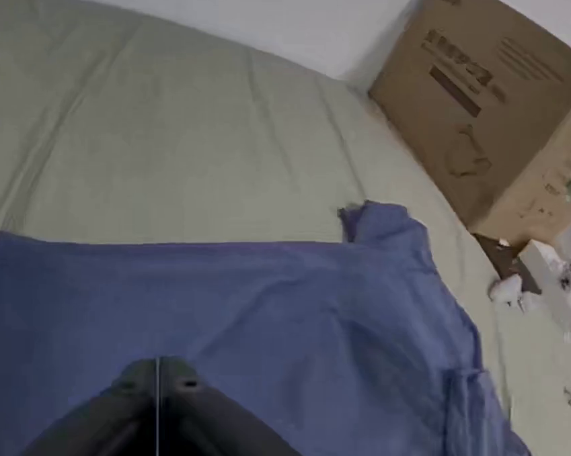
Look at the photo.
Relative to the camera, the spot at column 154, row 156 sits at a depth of 0.443m.
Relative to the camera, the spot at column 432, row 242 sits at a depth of 0.711m.
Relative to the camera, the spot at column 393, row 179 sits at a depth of 0.807m.
